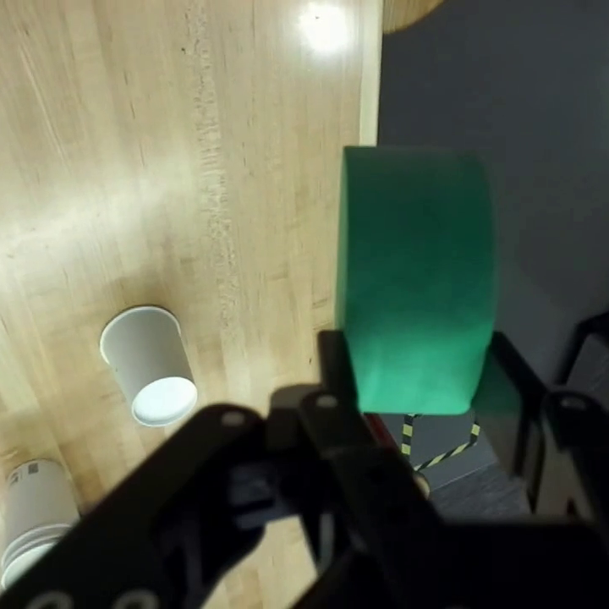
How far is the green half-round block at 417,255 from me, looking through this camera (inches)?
6.0 inches, roughly.

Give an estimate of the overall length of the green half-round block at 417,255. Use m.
Roughly 0.073 meters.

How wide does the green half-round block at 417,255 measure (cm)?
Around 3.9 centimeters, I'd say.

